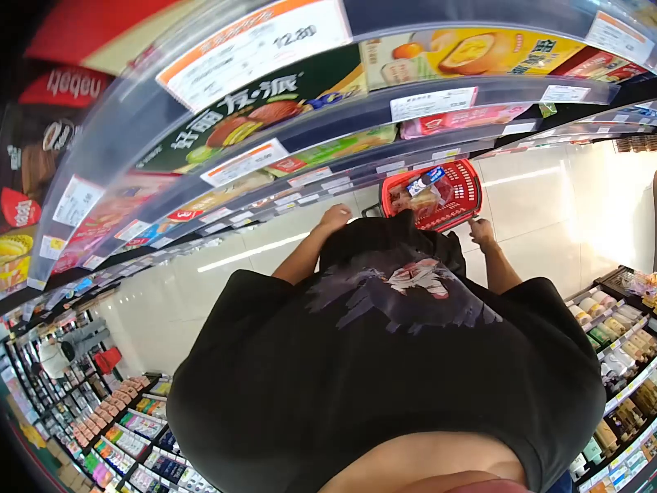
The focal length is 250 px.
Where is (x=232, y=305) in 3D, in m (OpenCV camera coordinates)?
(-0.133, 0.080, 0.324)

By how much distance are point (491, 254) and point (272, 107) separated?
0.546m

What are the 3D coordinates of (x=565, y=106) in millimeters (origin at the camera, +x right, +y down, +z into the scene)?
(505, -317, 298)

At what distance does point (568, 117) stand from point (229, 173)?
2.185 ft

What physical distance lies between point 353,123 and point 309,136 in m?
0.051

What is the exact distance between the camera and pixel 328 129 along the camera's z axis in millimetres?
266

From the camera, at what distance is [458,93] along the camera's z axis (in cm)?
21.1

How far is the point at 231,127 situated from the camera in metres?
0.206

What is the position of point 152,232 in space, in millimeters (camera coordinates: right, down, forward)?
(-487, -41, 570)

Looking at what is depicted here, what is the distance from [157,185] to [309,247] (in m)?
0.333

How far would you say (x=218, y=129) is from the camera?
199 mm

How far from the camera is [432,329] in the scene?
0.674ft

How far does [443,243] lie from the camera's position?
51.0cm

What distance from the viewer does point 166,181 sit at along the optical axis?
0.863 ft

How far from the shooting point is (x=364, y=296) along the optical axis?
252mm

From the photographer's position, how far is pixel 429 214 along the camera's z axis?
122.0 cm
